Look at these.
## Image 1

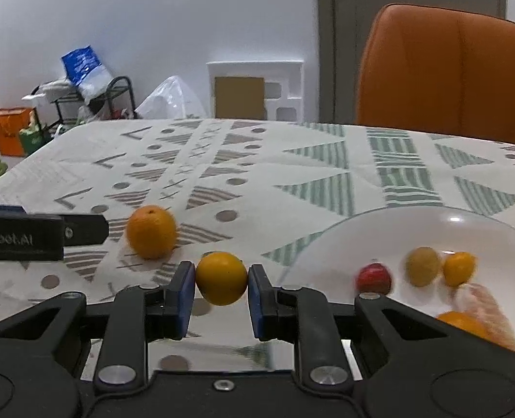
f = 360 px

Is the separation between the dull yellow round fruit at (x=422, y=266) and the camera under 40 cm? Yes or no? Yes.
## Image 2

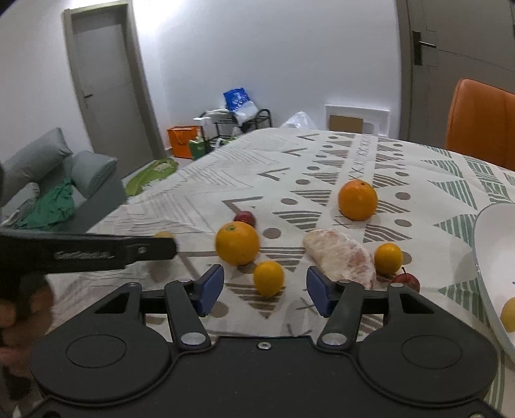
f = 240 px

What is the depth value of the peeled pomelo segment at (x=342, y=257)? 17.9 cm.
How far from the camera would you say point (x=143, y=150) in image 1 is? 43.3 cm.
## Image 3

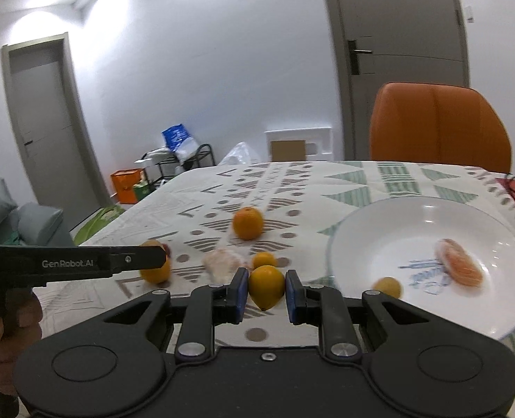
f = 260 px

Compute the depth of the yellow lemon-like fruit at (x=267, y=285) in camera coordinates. 12.2 cm.
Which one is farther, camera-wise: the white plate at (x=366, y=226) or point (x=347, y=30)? Point (x=347, y=30).
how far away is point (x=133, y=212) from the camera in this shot 47.0 cm.
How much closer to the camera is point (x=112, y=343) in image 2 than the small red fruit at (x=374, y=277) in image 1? 16.9 cm.
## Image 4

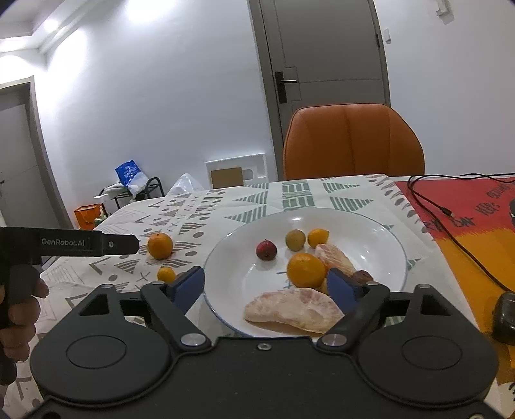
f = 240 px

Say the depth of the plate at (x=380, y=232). 25.1 cm.
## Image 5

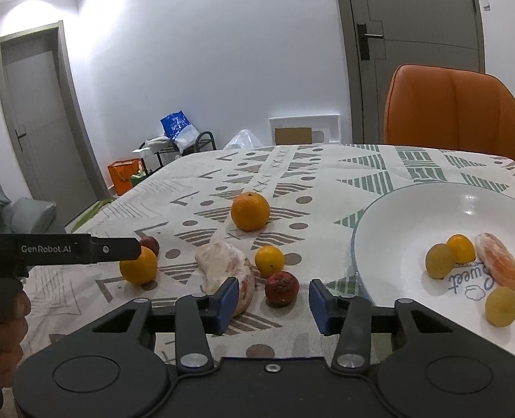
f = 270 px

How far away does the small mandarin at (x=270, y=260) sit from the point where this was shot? 21.2 cm.
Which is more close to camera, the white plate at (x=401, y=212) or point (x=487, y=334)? Point (x=487, y=334).
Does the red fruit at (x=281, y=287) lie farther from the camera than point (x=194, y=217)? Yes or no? No.
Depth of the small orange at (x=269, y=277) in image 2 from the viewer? 17.2 cm.
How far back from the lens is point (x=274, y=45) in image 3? 145.9 cm.
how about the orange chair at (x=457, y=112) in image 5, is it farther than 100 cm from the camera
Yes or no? No.
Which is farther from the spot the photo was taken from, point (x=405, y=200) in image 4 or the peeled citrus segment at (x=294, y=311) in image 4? Point (x=405, y=200) in image 4.
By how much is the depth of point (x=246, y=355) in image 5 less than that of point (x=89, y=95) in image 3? 195.3 cm.
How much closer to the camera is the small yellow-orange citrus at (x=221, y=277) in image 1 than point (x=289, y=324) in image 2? 2.6 cm.
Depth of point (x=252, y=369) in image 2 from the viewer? 4.7 cm.
